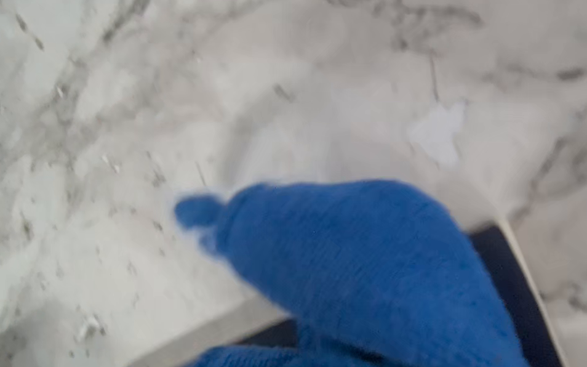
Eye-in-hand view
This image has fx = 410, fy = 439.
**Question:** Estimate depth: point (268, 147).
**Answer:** about 4.8 in

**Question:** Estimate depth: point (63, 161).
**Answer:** about 6.0 in

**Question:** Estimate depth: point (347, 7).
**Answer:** about 4.6 in

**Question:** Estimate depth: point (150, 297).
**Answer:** about 5.3 in

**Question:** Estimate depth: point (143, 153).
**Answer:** about 5.5 in

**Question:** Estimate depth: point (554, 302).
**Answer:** about 3.5 in

